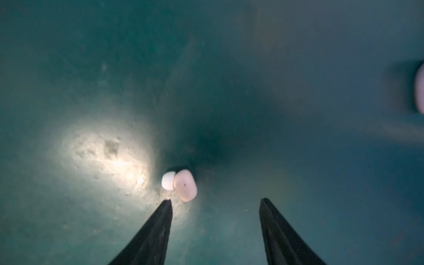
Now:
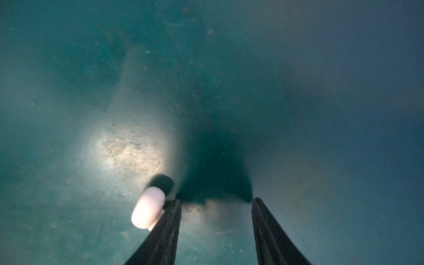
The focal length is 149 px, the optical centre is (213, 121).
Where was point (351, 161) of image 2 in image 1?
[325, 146]
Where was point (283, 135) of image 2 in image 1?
[285, 120]
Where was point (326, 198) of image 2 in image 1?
[307, 172]
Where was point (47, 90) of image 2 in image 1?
[120, 56]
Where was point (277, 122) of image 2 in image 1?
[283, 111]
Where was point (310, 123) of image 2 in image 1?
[303, 115]
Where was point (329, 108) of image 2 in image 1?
[315, 106]
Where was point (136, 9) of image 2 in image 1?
[200, 11]
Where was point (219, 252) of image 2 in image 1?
[229, 210]
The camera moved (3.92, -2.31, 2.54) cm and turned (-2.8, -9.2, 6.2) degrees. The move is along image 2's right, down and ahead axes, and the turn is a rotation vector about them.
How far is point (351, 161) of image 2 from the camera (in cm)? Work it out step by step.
In image 1: (325, 146)
Lens distortion: small
Without the rotation = (325, 146) rotated by (2.8, 9.2, -6.2) degrees = (369, 126)
Parallax in y = 126 - 161 = -35 px
Pixels from centre = 126 - 121 = 5 px
Depth = (focal length * move down - pixels from centre * move ahead) / parallax = (149 * (-2.31) - 5 * 2.54) / (-35) = (-344.19 - 12.7) / (-35) = -356.89 / (-35) = 10.2 cm
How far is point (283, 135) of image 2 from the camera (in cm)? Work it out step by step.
In image 1: (285, 120)
Lens distortion: small
Without the rotation = (285, 120) rotated by (2.8, 9.2, -6.2) degrees = (317, 102)
Parallax in x = 317 - 283 = 34 px
Pixels from centre = 317 - 213 = 104 px
Depth = (focal length * move right - pixels from centre * move ahead) / parallax = (149 * 3.92 - 104 * 2.54) / 34 = (584.08 - 264.16) / 34 = 319.92 / 34 = 9.4 cm
